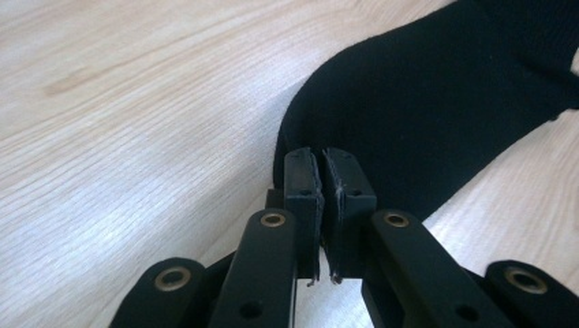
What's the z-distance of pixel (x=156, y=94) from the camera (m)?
Maybe 0.145 meters.

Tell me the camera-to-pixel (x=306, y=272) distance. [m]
Looks like 0.080 meters.

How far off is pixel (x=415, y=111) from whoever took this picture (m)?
Roughly 0.157 meters.

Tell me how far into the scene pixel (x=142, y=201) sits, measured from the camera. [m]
Looks like 0.127 meters.

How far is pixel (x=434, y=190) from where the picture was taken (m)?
Somewhere near 0.140 meters.

